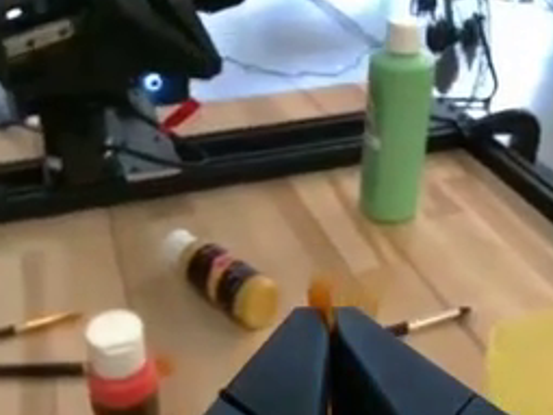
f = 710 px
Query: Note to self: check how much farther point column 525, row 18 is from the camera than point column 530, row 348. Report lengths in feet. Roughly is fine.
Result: ~11 ft.
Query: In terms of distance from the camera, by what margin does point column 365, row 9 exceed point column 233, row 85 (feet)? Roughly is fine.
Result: ~3 ft.
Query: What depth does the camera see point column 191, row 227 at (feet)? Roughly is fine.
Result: ~2 ft.
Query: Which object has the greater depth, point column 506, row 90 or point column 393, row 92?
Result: Point column 506, row 90.
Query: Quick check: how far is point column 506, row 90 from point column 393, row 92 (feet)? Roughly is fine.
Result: ~8 ft.
